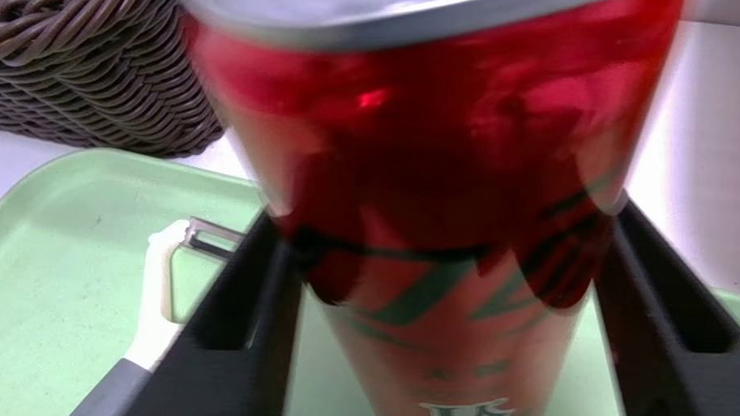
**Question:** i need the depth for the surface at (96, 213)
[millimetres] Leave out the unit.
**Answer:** 240

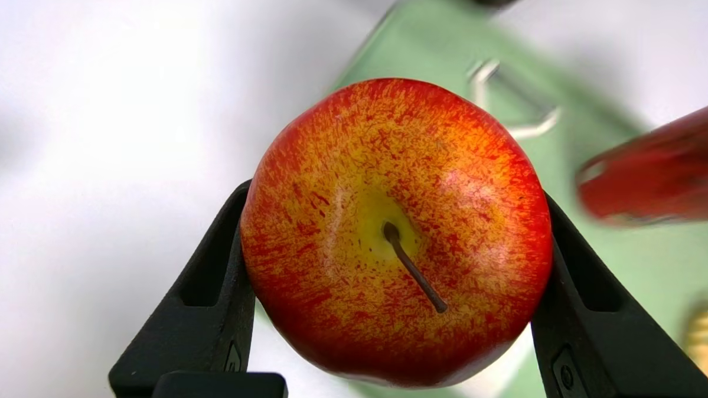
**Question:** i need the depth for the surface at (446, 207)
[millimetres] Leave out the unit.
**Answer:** 74

